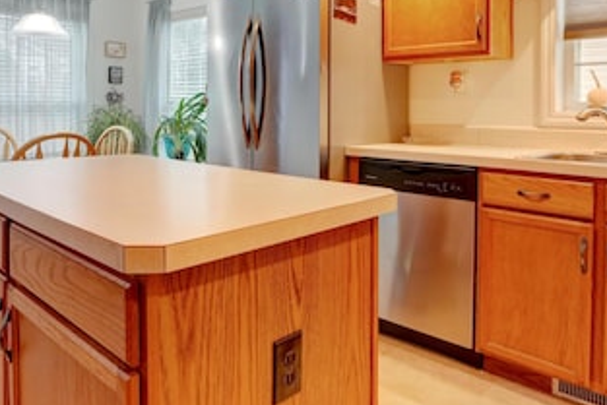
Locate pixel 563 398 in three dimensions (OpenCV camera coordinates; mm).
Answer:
(980, 720, 2209)

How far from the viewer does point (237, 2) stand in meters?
2.86

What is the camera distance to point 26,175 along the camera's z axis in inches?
60.1

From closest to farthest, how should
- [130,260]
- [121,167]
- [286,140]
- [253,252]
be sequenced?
[130,260], [253,252], [121,167], [286,140]

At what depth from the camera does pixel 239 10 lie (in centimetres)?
285

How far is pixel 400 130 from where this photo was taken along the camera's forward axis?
312 centimetres

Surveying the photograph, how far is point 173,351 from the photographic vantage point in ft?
2.87

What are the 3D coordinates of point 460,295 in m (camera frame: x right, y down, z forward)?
(0.66, 0.37, 2.39)

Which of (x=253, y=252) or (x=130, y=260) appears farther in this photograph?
(x=253, y=252)

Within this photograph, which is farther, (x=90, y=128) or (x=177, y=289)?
(x=90, y=128)

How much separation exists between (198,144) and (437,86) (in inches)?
83.0

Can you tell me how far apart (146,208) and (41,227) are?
187 millimetres

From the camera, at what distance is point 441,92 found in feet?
9.81

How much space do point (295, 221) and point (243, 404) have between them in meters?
0.32

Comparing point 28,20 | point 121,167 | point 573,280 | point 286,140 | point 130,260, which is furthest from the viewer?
point 28,20

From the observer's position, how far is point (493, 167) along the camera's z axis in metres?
2.20

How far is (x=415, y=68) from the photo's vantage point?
10.1 ft

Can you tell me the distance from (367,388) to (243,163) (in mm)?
1859

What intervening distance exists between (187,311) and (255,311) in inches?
5.6

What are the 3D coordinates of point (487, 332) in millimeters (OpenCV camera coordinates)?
(742, 506, 2320)

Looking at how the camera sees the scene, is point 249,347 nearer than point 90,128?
Yes

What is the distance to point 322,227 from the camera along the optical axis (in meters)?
1.02

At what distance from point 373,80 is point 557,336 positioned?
1.47 metres
